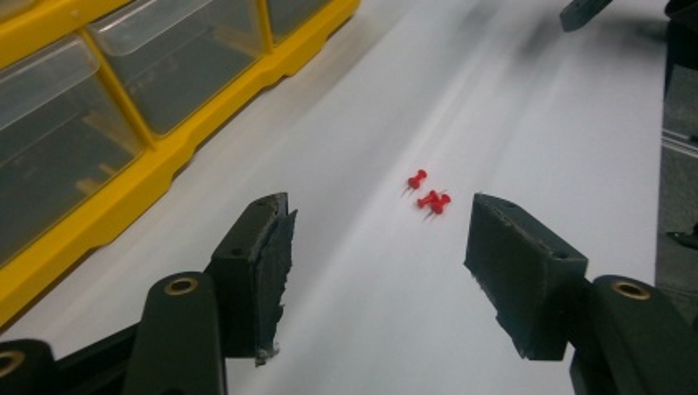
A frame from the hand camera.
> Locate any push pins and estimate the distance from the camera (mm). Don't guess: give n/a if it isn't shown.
(428, 196), 240 mm
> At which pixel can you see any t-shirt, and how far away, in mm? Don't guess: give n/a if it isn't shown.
n/a
